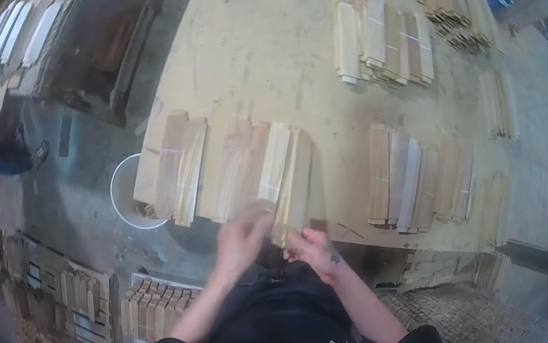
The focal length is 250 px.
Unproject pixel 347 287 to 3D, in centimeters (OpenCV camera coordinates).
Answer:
(13.5, 20.9, 40.8)

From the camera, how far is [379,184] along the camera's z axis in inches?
22.12

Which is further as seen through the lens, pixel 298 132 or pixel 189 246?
pixel 189 246

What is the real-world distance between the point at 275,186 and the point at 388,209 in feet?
0.927

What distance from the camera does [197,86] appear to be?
1.705ft

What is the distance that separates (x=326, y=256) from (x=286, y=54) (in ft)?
1.462

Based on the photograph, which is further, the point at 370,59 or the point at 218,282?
the point at 370,59

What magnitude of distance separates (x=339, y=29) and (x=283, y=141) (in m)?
0.331

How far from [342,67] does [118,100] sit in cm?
116.3

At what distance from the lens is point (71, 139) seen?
116.4 cm

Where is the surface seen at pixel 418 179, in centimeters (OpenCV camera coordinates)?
(38.6, 2.3, 59.1)

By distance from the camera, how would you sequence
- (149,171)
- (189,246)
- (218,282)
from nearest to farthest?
(218,282) < (149,171) < (189,246)

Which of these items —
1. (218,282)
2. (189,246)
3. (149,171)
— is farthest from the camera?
(189,246)

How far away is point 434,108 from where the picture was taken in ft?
1.955

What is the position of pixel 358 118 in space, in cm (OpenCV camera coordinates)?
(20.5, -12.6, 57.5)

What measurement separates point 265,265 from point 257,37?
0.587 m

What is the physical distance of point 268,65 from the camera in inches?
21.29

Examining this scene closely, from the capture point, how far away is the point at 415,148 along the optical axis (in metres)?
0.588

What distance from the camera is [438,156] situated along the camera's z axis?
59.9cm

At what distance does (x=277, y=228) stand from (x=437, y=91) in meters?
0.596

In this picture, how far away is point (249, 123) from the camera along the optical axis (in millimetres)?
534

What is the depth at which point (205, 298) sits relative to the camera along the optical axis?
37.9 centimetres

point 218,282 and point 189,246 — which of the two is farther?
point 189,246
